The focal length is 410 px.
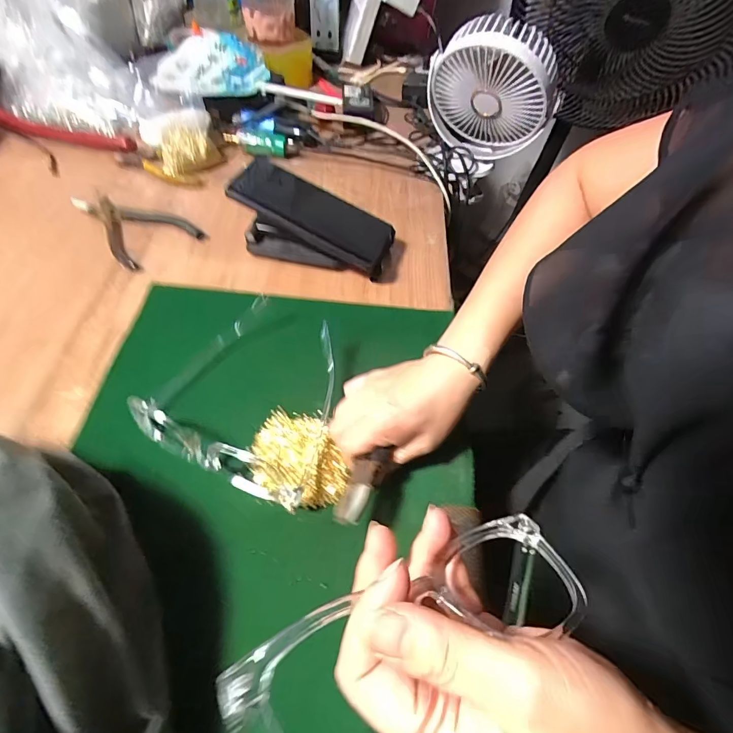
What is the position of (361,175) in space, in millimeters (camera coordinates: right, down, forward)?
(-6, -255, 545)

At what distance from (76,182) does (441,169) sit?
0.455 metres

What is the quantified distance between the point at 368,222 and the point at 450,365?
0.734 ft

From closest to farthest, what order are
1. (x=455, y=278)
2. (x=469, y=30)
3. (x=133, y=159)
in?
(x=469, y=30)
(x=133, y=159)
(x=455, y=278)

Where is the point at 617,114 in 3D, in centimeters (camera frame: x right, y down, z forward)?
(48.3, -48.5, 78.6)

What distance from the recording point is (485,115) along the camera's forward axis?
1.706ft

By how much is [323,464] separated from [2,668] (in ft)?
0.631

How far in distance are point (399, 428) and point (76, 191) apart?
1.589ft

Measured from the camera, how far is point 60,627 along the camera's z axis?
0.181 m

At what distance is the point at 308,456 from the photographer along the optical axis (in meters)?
0.314

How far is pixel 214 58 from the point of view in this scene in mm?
584

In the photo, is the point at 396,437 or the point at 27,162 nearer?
the point at 396,437

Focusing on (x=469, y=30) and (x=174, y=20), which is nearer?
(x=469, y=30)

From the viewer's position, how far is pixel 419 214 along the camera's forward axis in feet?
1.643

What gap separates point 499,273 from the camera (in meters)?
0.320

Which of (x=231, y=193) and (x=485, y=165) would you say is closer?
(x=231, y=193)

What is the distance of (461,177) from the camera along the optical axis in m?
0.550

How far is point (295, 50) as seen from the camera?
65.2 centimetres

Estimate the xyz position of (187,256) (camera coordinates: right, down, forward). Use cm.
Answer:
(-19.5, -12.0, 44.2)

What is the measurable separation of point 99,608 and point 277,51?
2.494ft

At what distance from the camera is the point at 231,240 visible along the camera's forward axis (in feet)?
1.474

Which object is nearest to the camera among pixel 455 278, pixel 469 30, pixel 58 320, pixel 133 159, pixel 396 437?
pixel 396 437

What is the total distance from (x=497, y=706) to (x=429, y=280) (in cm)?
37.4
